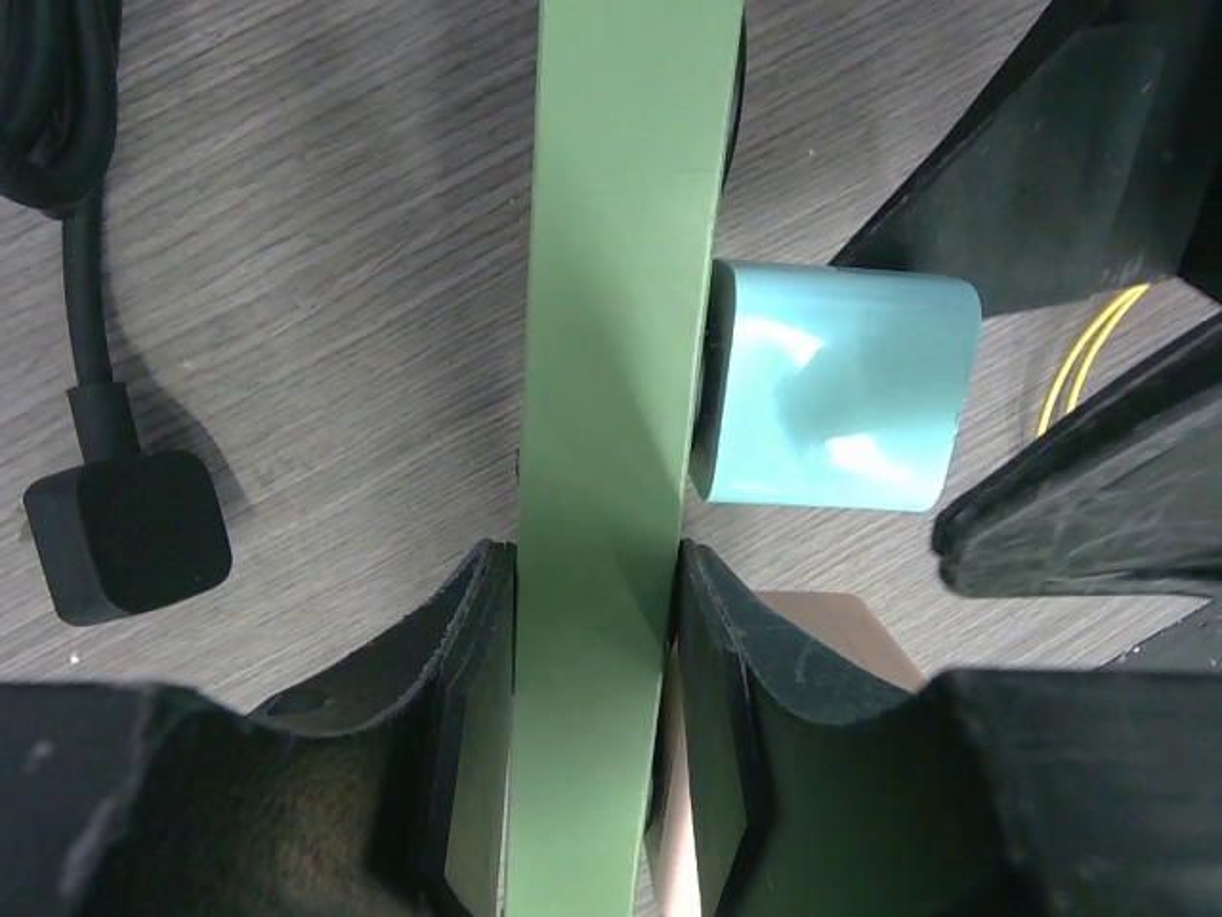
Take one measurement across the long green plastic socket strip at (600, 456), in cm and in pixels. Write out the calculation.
Actual size ≈ 2.6 cm
Edge pixels: (522, 453), (686, 461)
Size in pixels = √((686 - 522)² + (461 - 453)²) = 164 px
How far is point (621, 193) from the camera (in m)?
0.107
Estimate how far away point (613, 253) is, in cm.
11.0
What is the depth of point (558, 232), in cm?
10.8
